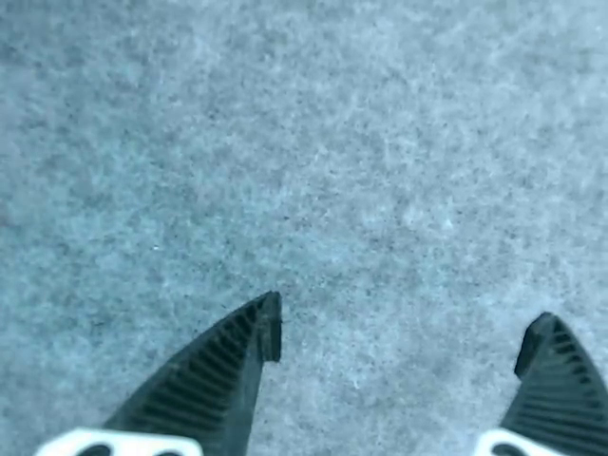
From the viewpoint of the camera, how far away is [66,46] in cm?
12.8

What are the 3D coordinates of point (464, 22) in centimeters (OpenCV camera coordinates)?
(4.8, -6.6, 13.7)

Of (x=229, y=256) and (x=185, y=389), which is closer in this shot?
(x=185, y=389)

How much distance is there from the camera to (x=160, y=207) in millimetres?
127

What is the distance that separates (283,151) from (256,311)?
1.93 inches

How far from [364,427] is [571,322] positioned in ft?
0.236

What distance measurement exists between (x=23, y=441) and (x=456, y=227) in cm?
14.2

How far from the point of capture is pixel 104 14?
0.129 m

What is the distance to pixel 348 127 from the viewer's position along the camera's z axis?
13.2 centimetres

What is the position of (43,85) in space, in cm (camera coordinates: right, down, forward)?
(-8.0, -4.2, 12.7)

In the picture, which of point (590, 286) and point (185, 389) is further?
point (590, 286)

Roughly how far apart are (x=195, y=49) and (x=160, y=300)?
76 millimetres

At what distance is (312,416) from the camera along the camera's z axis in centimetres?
12.7

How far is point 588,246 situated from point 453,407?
66 mm

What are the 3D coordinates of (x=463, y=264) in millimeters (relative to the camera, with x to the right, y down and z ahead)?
(46, 11, 133)

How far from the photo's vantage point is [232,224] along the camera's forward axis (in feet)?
0.421

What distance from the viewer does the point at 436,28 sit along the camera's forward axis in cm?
13.6

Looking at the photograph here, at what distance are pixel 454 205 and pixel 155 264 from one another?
0.092 metres

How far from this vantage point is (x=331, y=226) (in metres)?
0.130

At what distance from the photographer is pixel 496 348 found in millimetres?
132
